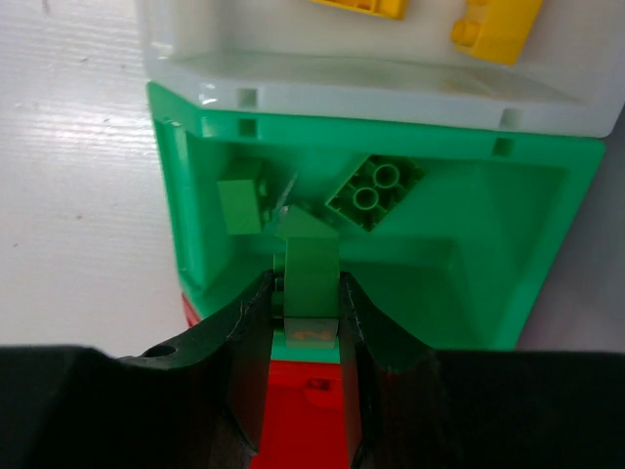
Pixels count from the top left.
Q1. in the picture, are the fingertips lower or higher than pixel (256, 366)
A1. higher

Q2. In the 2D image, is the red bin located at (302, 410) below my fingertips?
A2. yes

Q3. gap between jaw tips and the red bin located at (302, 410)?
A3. roughly 0.174 metres

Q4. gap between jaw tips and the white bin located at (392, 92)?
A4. roughly 0.075 metres

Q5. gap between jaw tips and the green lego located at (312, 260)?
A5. roughly 0.014 metres

